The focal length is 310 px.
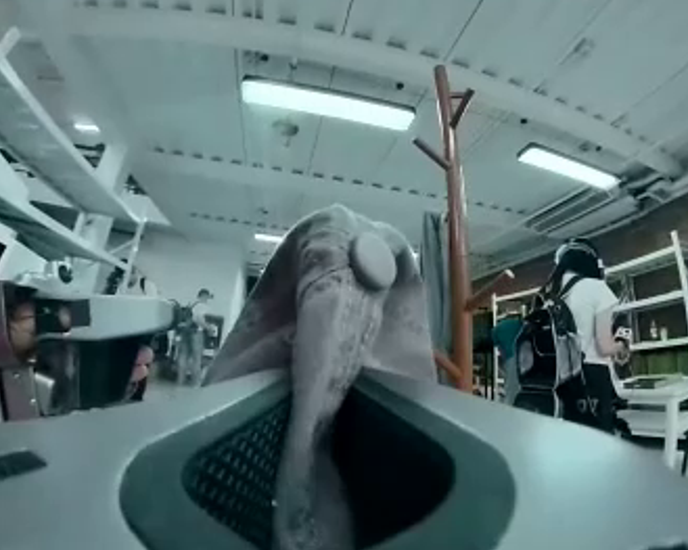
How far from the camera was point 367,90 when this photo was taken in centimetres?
211.7

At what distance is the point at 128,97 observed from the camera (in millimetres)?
2180

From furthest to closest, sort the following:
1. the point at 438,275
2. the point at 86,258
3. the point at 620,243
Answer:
the point at 620,243 > the point at 86,258 > the point at 438,275

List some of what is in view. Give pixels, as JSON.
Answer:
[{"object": "cap", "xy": [327, 293]}]

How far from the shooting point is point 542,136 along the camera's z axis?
95.21 inches

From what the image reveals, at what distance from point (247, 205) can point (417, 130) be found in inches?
109.26

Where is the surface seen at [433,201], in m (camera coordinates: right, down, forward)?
(1.164, -0.910, 3.880)

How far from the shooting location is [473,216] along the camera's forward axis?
4.093 m

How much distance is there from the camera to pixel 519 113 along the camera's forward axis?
202.9 cm

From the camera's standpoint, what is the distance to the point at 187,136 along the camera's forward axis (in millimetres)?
2777

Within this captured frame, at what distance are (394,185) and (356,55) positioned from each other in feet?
6.578

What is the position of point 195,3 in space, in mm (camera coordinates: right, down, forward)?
(-929, -1629, 1352)

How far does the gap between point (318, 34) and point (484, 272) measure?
536.2cm

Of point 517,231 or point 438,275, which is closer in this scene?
point 438,275

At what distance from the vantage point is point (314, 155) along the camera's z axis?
306.0 cm

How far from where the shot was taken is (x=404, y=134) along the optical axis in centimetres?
261.6

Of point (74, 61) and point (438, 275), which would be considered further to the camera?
point (74, 61)

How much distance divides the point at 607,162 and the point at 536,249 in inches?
95.13
